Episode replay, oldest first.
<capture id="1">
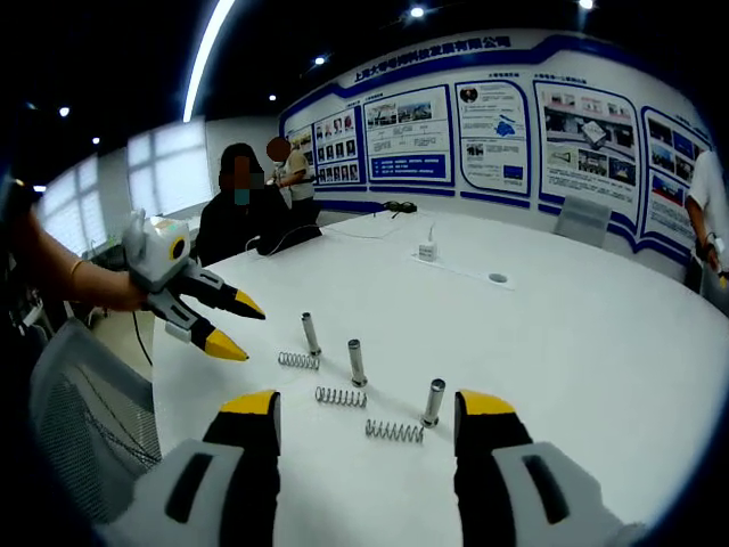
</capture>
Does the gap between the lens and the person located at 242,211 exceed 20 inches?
yes

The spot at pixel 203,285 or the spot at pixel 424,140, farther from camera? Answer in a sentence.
The spot at pixel 424,140 is the farther one.

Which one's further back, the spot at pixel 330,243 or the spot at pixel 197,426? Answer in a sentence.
The spot at pixel 330,243 is deeper.

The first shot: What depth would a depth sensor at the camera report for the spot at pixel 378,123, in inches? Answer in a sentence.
It's roughly 94.7 inches from the lens.

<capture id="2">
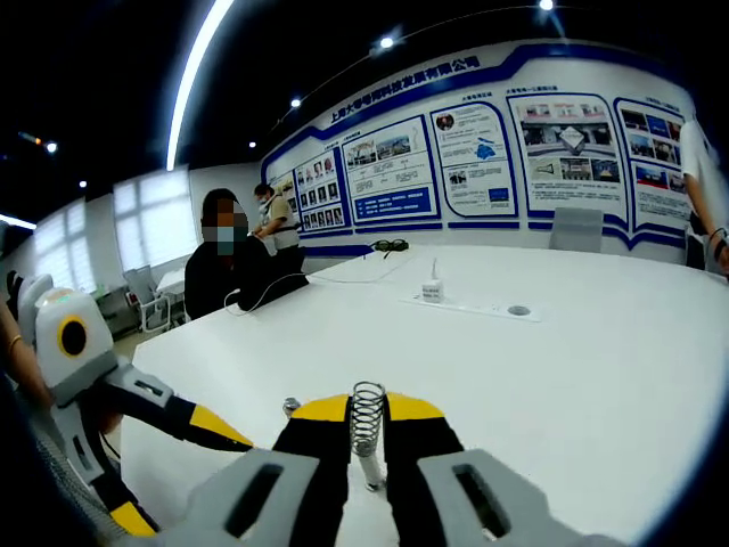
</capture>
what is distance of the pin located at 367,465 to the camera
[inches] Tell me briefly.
Around 4.7 inches.

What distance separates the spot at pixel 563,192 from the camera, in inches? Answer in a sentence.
It's roughly 52.5 inches from the lens.

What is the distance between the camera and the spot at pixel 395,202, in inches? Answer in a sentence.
It's about 98.0 inches away.

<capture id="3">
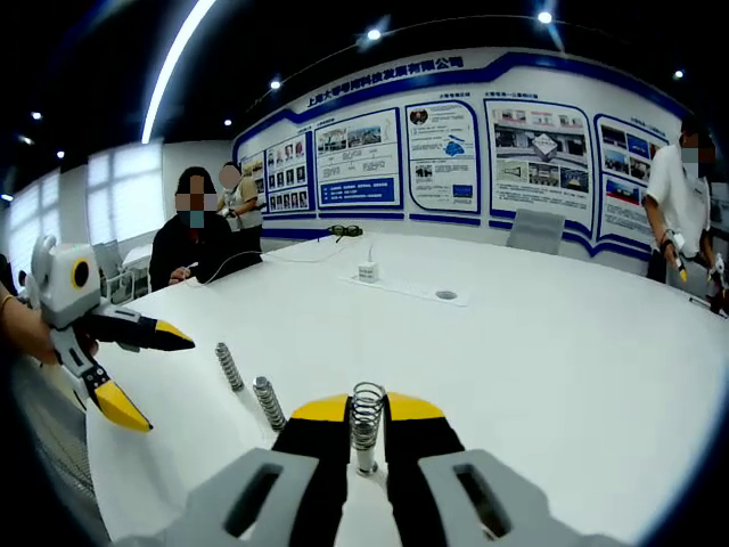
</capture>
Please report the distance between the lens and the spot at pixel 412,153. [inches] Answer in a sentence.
That's 79.6 inches.

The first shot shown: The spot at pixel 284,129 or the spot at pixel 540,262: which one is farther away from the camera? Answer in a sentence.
The spot at pixel 284,129 sits farther back.

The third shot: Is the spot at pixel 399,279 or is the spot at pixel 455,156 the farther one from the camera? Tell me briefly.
The spot at pixel 455,156.

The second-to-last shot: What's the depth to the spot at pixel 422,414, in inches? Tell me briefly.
About 3.3 inches from the camera.

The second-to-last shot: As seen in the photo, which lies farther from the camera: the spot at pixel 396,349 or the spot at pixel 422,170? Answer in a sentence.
The spot at pixel 422,170 is further away.

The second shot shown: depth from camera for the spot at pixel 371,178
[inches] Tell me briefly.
Looks like 101.3 inches.

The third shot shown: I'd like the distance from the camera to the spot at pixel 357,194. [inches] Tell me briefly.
Around 100.1 inches.

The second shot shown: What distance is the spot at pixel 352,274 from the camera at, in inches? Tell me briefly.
30.5 inches.

